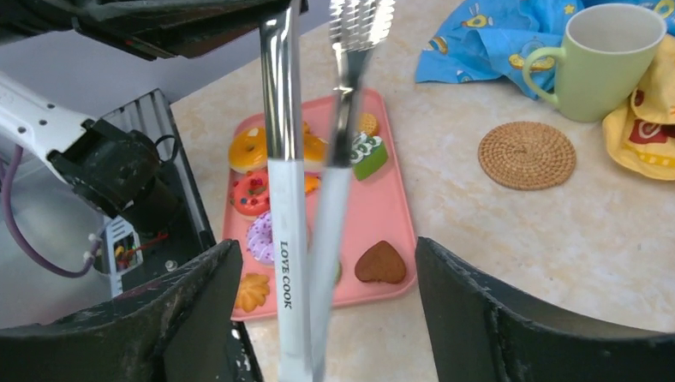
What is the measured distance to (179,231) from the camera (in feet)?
1.522

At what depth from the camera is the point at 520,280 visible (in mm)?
342

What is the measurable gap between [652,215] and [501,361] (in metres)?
0.380

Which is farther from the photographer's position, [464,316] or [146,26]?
[146,26]

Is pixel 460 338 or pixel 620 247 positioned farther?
pixel 620 247

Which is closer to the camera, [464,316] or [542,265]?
[464,316]

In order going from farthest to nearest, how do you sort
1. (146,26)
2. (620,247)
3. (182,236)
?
1. (182,236)
2. (620,247)
3. (146,26)

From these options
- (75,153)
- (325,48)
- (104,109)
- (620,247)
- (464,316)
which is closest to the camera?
(464,316)

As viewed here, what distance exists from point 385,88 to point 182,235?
341mm

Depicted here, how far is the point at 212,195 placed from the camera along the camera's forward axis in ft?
1.633

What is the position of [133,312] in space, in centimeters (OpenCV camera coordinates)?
(-4.3, 2.5, 7.7)

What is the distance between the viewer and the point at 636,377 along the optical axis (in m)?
0.046

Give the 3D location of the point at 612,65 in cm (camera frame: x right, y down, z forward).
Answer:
(26.0, -11.9, 34.8)

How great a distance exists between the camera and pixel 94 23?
0.157 meters

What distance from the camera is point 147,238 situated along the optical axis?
18.35 inches

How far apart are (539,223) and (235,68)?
0.596m

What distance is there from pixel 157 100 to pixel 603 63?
0.659 m

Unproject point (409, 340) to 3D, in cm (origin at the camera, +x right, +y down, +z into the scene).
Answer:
(6.5, 13.7, 33.6)

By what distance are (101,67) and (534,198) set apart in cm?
68.8

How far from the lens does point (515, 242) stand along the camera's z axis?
36.3cm

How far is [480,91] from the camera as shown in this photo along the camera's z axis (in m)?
0.490

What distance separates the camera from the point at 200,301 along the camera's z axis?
0.102 m

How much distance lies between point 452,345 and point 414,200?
0.320 metres
